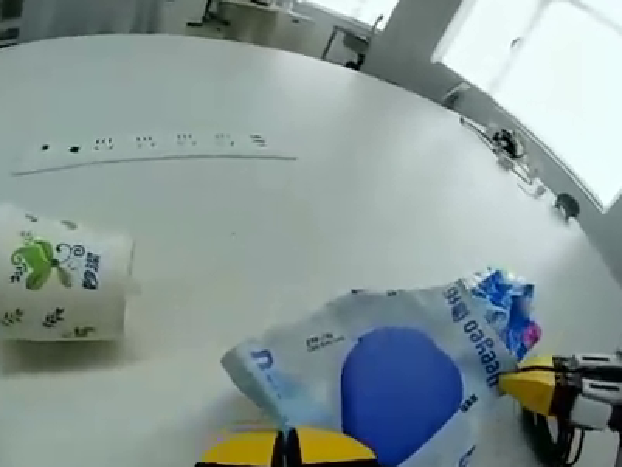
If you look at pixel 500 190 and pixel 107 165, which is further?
pixel 500 190

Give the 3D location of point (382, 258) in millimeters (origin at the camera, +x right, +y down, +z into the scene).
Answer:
(65, 21, 291)

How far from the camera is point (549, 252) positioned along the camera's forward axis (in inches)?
23.19

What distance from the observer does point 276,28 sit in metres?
2.71

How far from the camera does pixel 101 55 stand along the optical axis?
0.45 metres

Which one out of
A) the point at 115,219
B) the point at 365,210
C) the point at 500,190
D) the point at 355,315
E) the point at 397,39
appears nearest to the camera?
the point at 355,315

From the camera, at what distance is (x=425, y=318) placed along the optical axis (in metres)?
0.20

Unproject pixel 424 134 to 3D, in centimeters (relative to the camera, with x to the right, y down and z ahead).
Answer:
(26.4, -23.8, 71.1)

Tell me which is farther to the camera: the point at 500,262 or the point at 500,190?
the point at 500,190

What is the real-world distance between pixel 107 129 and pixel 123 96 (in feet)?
0.31

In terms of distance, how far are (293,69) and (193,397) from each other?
72.2 centimetres

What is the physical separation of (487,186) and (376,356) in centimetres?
63.3

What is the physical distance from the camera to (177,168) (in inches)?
10.72

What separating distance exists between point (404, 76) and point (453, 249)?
2693 millimetres

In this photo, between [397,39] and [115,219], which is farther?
[397,39]

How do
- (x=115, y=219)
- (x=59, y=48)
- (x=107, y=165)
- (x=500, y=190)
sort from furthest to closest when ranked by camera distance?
1. (x=500, y=190)
2. (x=59, y=48)
3. (x=107, y=165)
4. (x=115, y=219)

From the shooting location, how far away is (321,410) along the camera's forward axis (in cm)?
12.5

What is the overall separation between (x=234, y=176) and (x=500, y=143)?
5.002ft

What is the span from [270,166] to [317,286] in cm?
15.0

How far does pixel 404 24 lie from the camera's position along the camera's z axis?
2442 mm

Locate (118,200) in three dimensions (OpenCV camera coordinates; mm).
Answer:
(-145, -30, 218)

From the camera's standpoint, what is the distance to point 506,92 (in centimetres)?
190.6

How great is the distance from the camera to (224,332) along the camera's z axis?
17.9 cm
